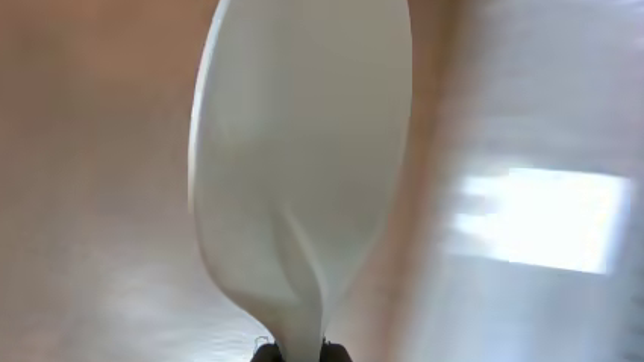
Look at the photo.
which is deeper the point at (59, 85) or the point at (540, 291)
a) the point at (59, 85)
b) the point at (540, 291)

b

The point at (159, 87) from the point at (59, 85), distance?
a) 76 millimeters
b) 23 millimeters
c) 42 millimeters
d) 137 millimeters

c

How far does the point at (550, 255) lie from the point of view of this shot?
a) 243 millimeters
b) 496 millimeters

a

